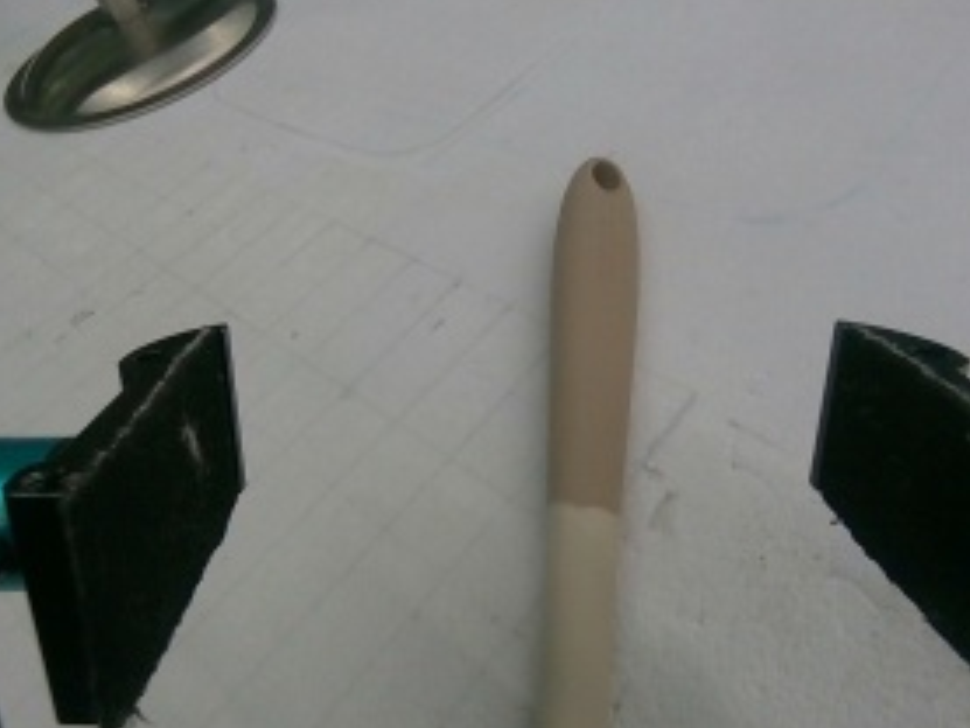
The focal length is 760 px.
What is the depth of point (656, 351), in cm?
19.5
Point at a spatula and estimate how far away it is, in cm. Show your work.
Position in the image: (590, 446)
Opposite edges: (547, 457), (624, 460)
Apparent span = sqrt((624 - 547)^2 + (460 - 457)^2) = 77 px
True span: about 1.7 cm
Depth = focal length * true span / apparent span = 760 * 1.7 / 77 = 16.8 cm
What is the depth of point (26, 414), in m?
0.231
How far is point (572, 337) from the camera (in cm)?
18.7
